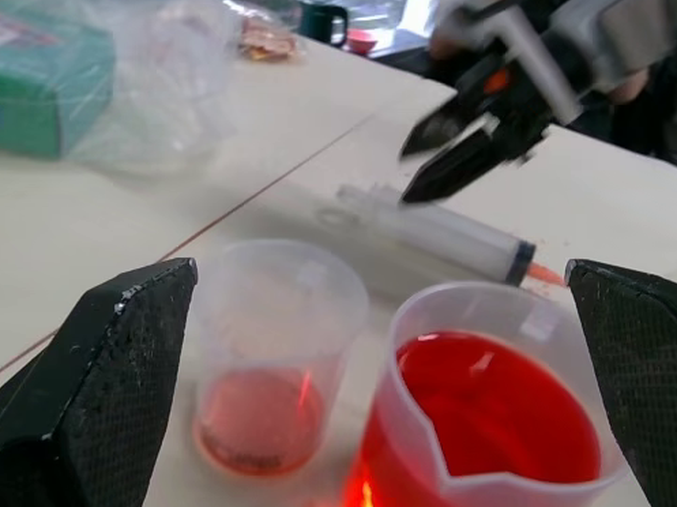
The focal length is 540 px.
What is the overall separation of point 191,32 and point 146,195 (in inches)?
6.93

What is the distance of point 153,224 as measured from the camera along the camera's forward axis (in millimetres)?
376

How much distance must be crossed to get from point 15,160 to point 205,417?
281 millimetres

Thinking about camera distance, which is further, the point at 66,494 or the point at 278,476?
the point at 278,476

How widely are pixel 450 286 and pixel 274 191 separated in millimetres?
246

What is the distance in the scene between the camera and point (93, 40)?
0.44 meters

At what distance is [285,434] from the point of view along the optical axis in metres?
0.23

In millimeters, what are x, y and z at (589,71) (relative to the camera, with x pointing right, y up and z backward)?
(141, 103, -302)

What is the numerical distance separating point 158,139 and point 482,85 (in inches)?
10.41

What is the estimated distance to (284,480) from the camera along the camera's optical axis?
9.63 inches

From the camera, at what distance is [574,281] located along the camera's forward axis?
99 millimetres

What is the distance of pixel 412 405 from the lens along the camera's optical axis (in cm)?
17.0

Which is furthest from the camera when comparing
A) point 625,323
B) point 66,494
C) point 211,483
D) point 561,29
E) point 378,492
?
point 561,29

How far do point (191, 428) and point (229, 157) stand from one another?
10.53 inches

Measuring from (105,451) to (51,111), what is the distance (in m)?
0.39

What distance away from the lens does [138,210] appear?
0.38m

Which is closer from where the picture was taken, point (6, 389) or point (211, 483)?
point (6, 389)

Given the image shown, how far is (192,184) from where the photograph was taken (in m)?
0.42

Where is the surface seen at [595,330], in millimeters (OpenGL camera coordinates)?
(43, -13, -92)

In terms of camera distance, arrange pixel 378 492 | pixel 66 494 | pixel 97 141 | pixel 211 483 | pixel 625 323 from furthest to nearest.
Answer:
pixel 97 141
pixel 211 483
pixel 378 492
pixel 625 323
pixel 66 494

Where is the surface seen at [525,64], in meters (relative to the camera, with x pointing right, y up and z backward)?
(0.105, 0.107, -0.303)

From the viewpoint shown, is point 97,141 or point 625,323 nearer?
point 625,323

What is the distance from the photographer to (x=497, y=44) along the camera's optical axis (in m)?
0.31
